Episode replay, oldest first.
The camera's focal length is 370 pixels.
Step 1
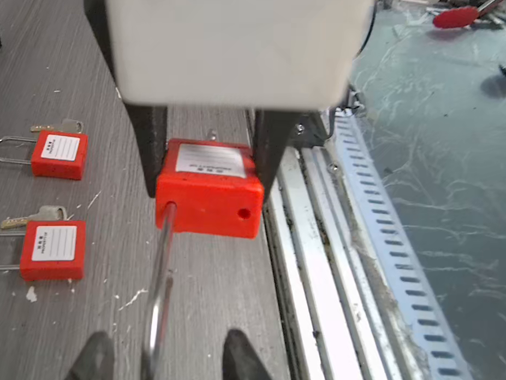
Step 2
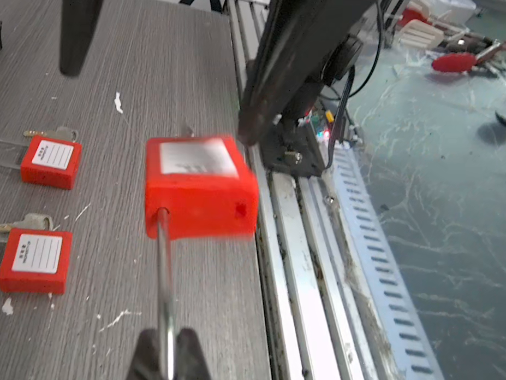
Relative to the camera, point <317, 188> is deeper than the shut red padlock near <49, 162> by 135 millimetres.
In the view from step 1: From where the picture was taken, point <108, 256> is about 288 millimetres away.
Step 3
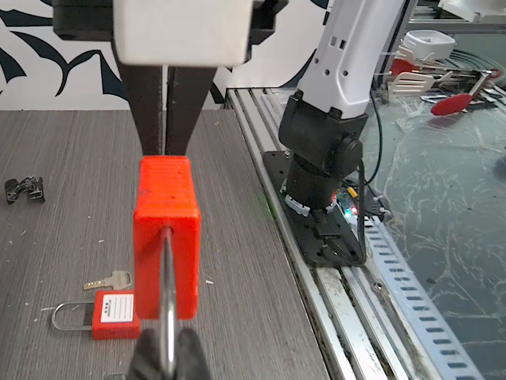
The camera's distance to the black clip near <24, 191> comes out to 450 millimetres.
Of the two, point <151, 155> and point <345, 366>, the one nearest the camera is point <151, 155>.
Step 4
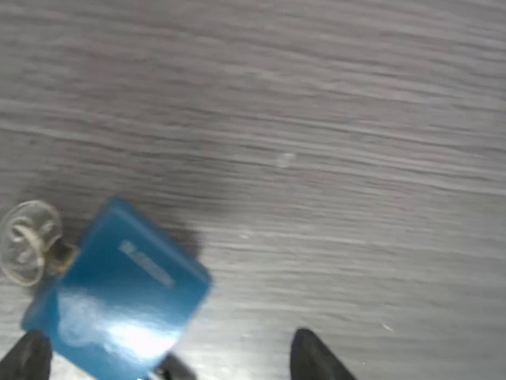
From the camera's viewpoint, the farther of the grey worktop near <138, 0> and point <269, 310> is point <269, 310>.
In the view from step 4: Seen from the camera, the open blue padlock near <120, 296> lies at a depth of 102 millimetres.
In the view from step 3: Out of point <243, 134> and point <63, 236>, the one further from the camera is point <243, 134>.
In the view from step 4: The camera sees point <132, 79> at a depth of 106 millimetres.
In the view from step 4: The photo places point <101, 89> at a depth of 103 millimetres.
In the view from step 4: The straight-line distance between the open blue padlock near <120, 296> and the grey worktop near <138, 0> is 82 millimetres.
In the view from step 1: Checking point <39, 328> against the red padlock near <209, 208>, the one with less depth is the red padlock near <209, 208>.
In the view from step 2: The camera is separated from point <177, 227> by 122 millimetres.
